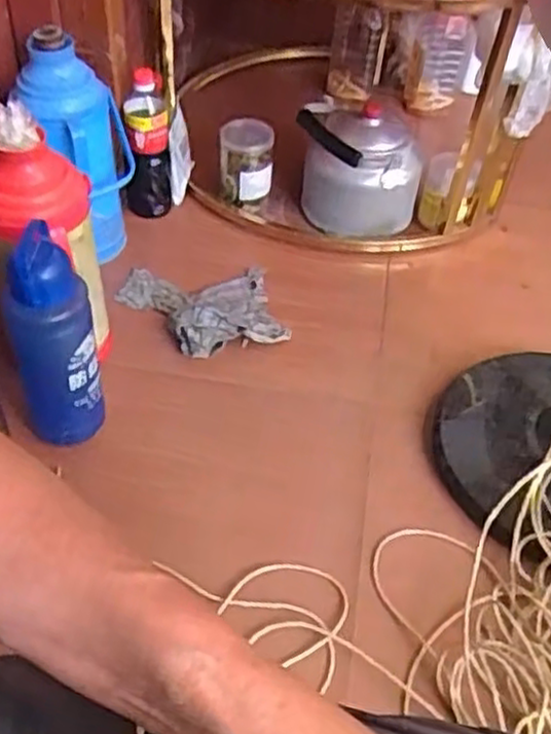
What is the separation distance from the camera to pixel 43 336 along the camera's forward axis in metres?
0.874

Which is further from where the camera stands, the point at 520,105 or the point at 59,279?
the point at 520,105

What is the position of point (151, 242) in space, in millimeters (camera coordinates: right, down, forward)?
(-225, -226, 1348)

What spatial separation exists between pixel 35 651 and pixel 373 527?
0.681 m

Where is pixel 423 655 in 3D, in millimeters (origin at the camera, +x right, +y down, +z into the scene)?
(166, 327, 858)

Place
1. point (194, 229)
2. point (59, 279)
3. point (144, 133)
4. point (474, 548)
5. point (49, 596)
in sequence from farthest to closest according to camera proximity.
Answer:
point (194, 229)
point (144, 133)
point (474, 548)
point (59, 279)
point (49, 596)

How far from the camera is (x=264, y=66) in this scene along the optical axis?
1685 mm

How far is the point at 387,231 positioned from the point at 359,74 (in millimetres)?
525

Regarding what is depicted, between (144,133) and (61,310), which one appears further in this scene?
(144,133)

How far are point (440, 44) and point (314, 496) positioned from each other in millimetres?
1017

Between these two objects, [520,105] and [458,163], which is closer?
[520,105]

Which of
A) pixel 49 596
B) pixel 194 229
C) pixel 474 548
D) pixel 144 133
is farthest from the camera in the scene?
pixel 194 229

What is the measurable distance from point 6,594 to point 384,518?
0.706 m

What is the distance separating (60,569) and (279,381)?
0.811 metres

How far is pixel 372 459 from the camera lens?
3.362ft

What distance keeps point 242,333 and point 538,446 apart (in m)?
0.449

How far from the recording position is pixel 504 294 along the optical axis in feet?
4.156

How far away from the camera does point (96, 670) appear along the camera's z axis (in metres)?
0.315

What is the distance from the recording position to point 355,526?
96.6 cm

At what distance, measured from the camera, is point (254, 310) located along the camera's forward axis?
47.60 inches

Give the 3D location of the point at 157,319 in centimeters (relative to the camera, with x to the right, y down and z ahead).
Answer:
(-18.9, -7.6, 118.7)

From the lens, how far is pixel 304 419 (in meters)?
1.082

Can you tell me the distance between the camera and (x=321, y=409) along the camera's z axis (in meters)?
1.092
